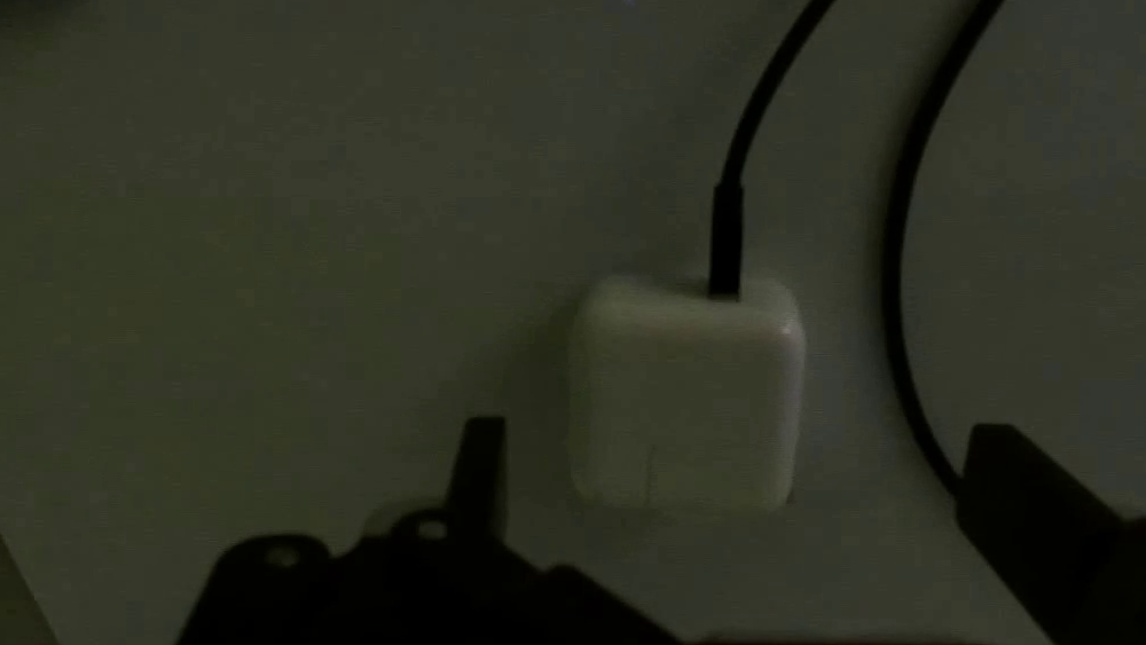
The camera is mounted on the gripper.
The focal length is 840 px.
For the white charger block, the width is 4.4 centimeters.
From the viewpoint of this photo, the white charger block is 15.7 centimeters away.
